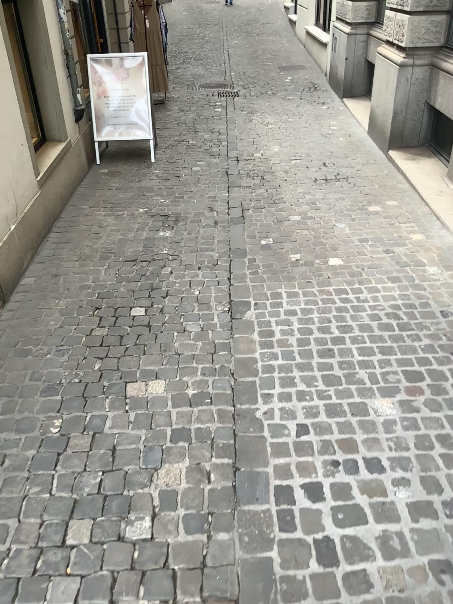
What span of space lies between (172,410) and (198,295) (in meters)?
1.02

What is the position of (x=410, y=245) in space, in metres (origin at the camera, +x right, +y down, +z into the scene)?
(1.34, -0.36, 3.64)

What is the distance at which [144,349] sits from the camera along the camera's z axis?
268 cm

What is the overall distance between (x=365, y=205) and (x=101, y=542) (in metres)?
3.59

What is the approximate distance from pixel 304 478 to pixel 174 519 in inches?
20.2

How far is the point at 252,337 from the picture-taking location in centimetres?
275

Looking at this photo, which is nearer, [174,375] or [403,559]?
[403,559]

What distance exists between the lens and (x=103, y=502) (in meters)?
1.87

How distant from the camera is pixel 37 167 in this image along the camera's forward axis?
3969 millimetres

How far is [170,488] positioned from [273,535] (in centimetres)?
43

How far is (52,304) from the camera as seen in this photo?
308 centimetres

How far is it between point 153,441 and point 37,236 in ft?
7.60

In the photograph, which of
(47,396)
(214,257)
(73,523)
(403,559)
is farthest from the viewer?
(214,257)

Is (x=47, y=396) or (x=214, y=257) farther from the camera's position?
(x=214, y=257)

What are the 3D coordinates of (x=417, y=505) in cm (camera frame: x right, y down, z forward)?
(69, 76, 181)

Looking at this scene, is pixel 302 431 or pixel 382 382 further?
pixel 382 382

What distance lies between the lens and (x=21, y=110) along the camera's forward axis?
3.78 metres

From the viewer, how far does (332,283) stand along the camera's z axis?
3217mm

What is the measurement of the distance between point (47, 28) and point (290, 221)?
2.67 meters

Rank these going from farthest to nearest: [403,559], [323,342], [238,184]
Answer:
1. [238,184]
2. [323,342]
3. [403,559]

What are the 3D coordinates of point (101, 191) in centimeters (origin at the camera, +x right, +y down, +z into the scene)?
(-119, -100, 480)

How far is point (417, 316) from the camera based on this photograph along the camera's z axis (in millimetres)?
2832

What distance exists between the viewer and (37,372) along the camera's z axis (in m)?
2.51
